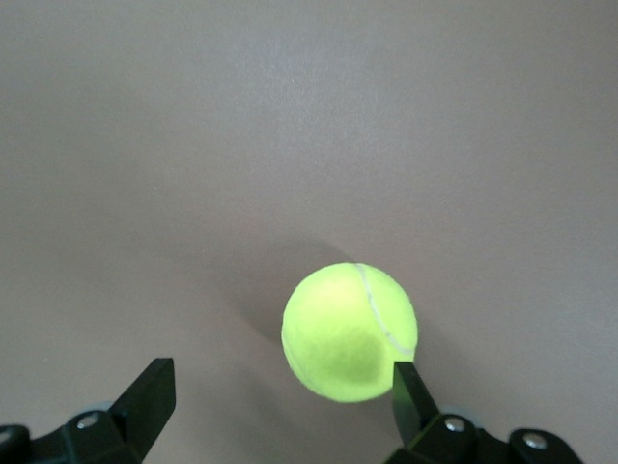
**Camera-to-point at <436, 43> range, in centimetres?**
21.1

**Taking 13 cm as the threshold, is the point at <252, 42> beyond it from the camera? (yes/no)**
Yes.

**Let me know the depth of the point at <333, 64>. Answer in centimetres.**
21.5

